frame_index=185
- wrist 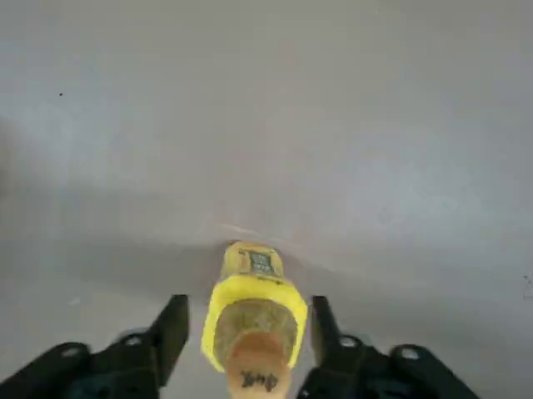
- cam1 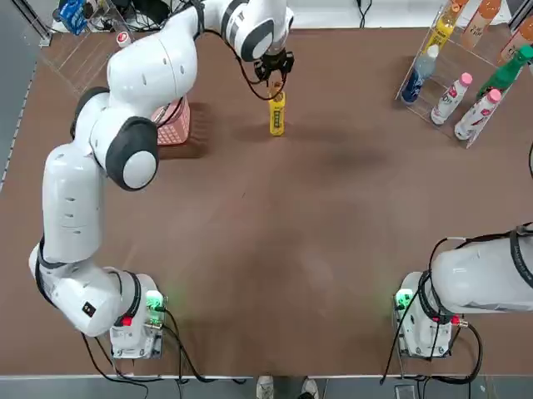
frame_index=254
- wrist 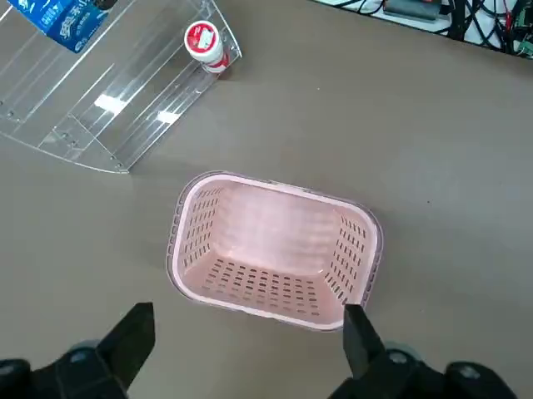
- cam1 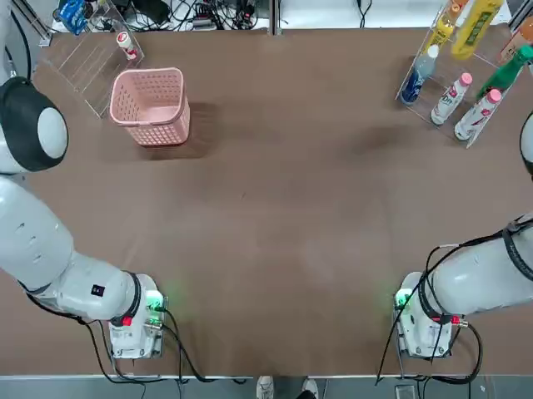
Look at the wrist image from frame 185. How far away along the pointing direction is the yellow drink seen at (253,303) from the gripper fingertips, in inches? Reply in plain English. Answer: It's 0.5 inches.
